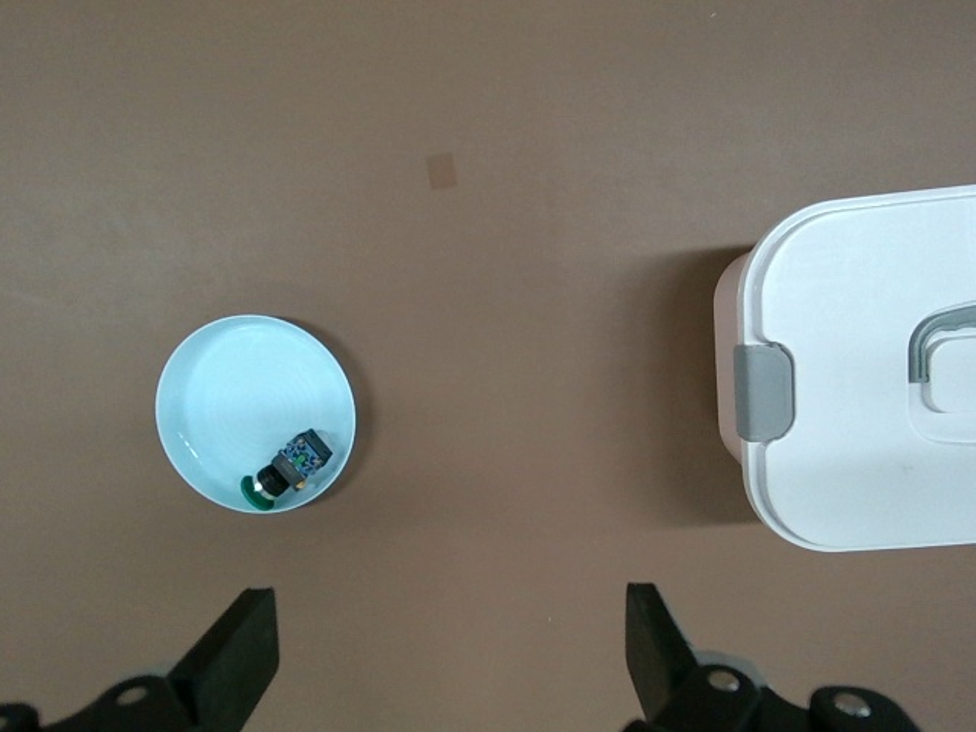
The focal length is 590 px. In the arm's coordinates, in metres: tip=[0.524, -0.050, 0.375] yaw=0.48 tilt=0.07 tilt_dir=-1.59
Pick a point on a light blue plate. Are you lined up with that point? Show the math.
Light blue plate: pixel (249, 382)
Going straight down, the gripper lands at: (496, 377)
Error right in the picture ~ -0.231 m
Error up in the picture ~ -0.002 m
Picture right, in the arm's axes = (cos(yaw), sin(yaw)) = (cos(0.48), sin(0.48)) = (0.887, 0.462)
Picture up, in the arm's axes = (-sin(yaw), cos(yaw)) = (-0.462, 0.887)
Move = error right * picture right + error up * picture up = -0.231 * (0.887, 0.462) + (-0.002) * (-0.462, 0.887) = (-0.204, -0.108) m
Target = tip + move = (0.524, -0.050) + (-0.204, -0.108) = (0.320, -0.158) m
Length of the move = sqrt((-0.204)**2 + (-0.108)**2) = 0.231 m
Lined up (within 0.02 m)? 0.231 >= 0.02, so no
